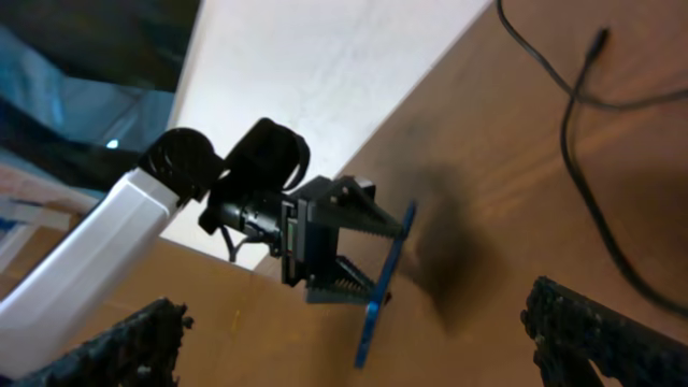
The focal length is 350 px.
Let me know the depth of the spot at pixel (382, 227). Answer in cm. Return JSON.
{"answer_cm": 28.5}
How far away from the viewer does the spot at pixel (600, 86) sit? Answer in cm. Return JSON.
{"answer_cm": 27.4}
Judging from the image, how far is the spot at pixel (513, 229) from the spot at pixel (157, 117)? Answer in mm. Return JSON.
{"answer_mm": 843}
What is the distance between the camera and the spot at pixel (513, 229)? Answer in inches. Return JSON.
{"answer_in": 11.4}
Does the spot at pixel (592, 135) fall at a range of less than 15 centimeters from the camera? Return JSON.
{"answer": false}
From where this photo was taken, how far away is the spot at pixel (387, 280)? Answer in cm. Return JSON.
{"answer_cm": 27.6}
